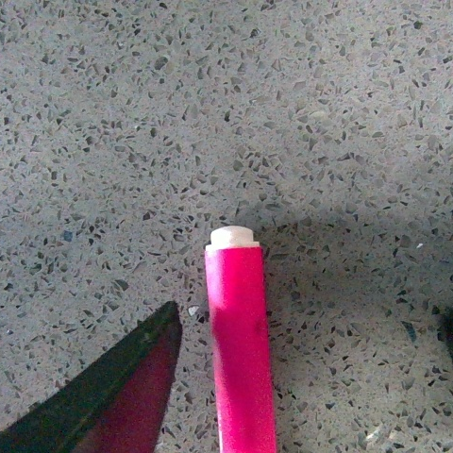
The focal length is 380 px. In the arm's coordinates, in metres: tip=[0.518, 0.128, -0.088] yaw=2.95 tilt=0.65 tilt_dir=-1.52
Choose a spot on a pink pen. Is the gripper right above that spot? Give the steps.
Pink pen: at (232, 255)
Where the gripper would land: (307, 313)
Offset right in the image: about -0.018 m
Offset up in the image: about 0.016 m
Image right, in the arm's axes = (cos(yaw), sin(yaw)) = (cos(2.95), sin(2.95)) = (-0.982, 0.190)
Image up, in the arm's axes = (-sin(yaw), cos(yaw)) = (-0.190, -0.982)
Move = offset right * image right + offset up * image up = -0.018 * (-0.982, 0.190) + 0.016 * (-0.190, -0.982) = (0.015, -0.019) m
New position = tip + move = (0.518, 0.128) + (0.015, -0.019) = (0.533, 0.109) m
Distance to move = sqrt(0.015^2 + (-0.019)^2) = 0.024 m
Lined up (within 0.02 m)? 0.024 >= 0.02, so no
